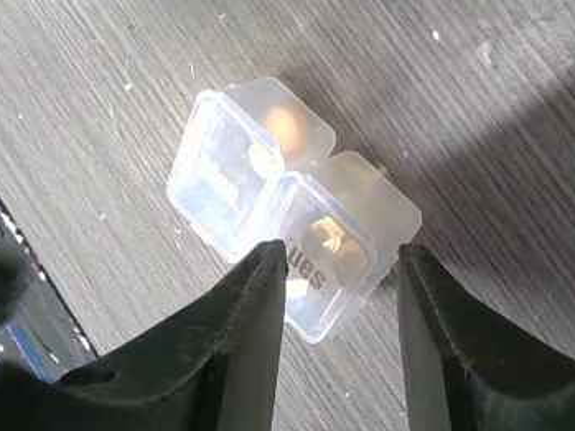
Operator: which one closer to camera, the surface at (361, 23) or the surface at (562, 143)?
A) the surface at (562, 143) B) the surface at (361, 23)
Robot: A)
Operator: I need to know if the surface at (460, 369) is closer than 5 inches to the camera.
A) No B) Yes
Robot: B)
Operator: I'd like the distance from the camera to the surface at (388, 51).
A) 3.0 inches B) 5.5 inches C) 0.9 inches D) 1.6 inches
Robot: B)
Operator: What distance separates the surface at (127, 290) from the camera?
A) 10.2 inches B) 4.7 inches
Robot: A)
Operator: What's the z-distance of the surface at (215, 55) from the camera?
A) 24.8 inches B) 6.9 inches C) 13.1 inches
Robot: B)
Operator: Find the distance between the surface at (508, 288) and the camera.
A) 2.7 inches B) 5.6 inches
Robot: B)
